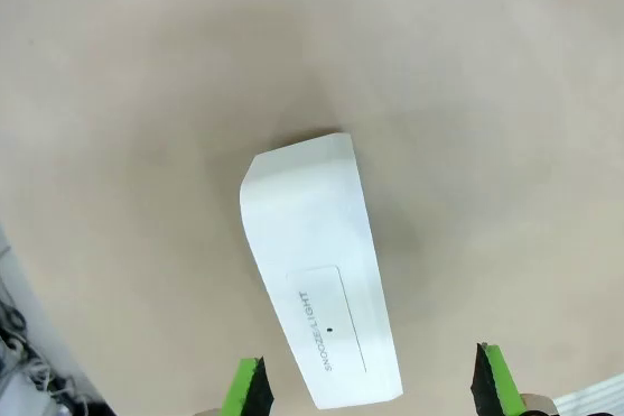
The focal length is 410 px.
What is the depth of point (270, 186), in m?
0.15
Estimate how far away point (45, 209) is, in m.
0.21
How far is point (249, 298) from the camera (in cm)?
25.6
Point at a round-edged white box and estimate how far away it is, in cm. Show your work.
Position in the image: (315, 264)
Endpoints: (264, 287), (377, 263)
Apparent size = sqrt((377 - 264)^2 + (287 - 263)^2) = 116 px
True size ≈ 4.7 cm
Depth = focal length * true size / apparent size = 410 * 4.7 / 116 = 16.6 cm
